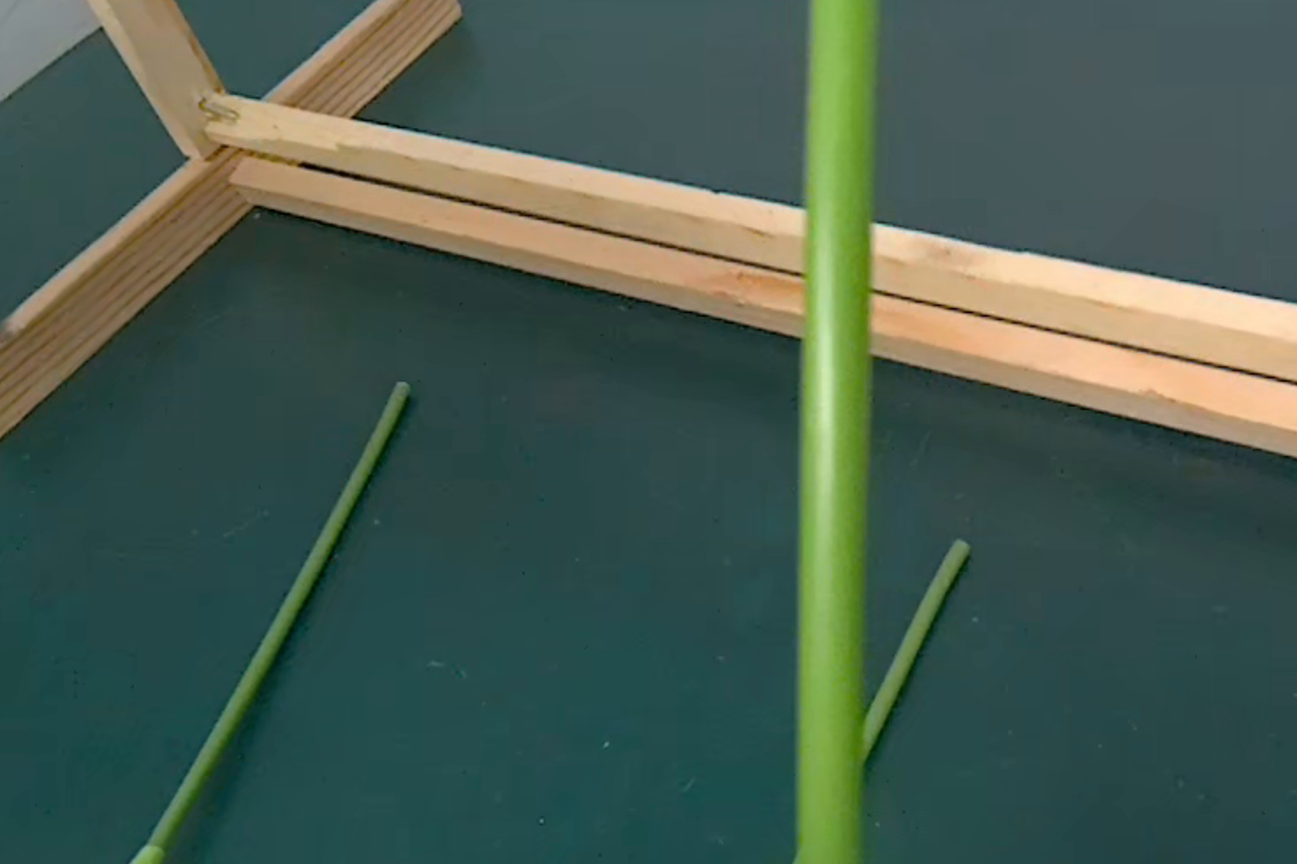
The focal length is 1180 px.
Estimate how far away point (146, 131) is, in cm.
55.2
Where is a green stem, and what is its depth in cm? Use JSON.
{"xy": [310, 572], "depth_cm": 35.4}
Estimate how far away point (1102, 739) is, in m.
0.281
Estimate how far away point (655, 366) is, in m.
0.391
